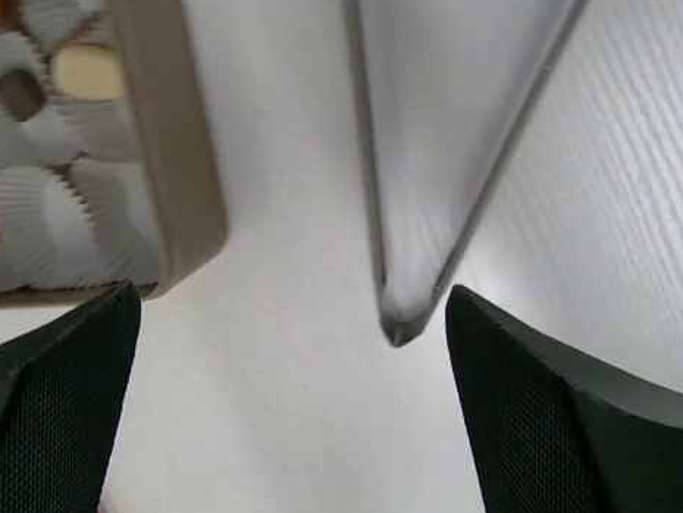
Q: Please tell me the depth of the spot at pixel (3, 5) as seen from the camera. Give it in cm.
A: Somewhere near 26.1 centimeters.
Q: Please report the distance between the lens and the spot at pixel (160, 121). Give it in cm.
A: That's 23.7 centimeters.
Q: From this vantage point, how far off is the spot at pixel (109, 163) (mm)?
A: I'd estimate 261 millimeters.
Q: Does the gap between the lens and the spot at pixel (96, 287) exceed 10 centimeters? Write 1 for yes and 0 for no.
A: 1
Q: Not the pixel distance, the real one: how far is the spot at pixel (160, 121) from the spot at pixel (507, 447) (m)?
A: approx 0.190 meters
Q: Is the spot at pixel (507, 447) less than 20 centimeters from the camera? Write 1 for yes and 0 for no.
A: 1
